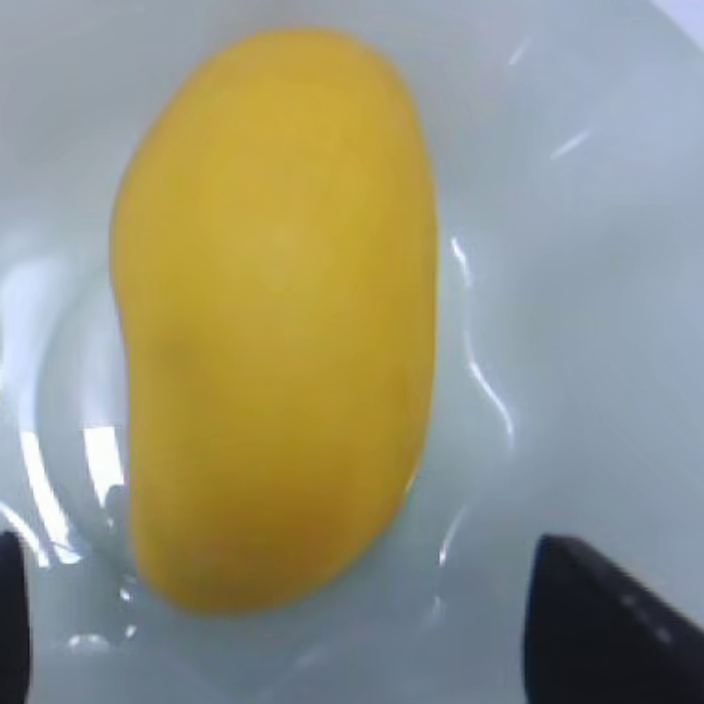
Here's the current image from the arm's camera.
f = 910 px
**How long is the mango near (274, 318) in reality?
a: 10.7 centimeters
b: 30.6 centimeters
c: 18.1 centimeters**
a

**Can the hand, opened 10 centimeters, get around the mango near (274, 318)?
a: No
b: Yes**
b

